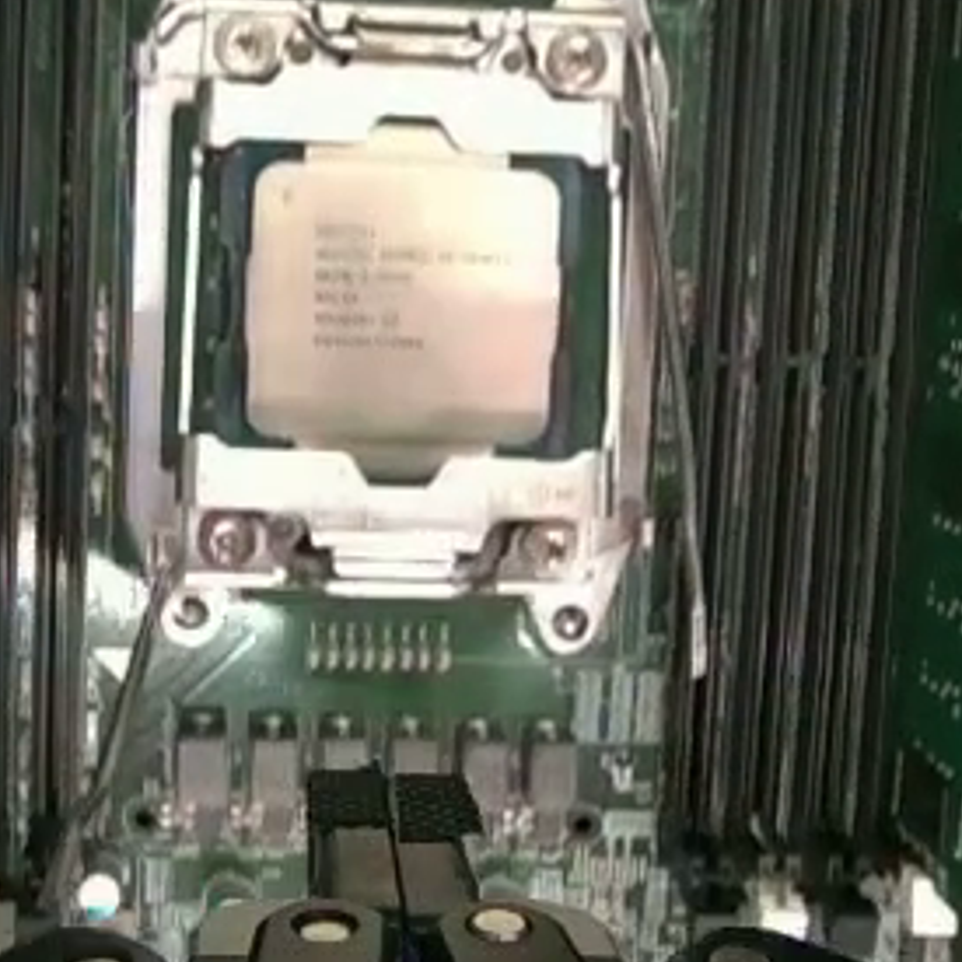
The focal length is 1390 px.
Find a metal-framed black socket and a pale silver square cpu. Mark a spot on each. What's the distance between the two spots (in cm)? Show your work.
Metal-framed black socket: pixel (176, 320), depth ≈ 19.9 cm
Pale silver square cpu: pixel (400, 302), depth ≈ 19.6 cm
Difference across the image ≈ 3.2 cm
Depth difference = 19.9 - 19.6 = 0.3 cm
Distance = √(difference across the image² + depth difference²) = √(3.2² + 0.3²) = 3.2 cm
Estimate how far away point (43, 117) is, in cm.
19.7
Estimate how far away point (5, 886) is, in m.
0.197
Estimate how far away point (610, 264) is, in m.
0.201
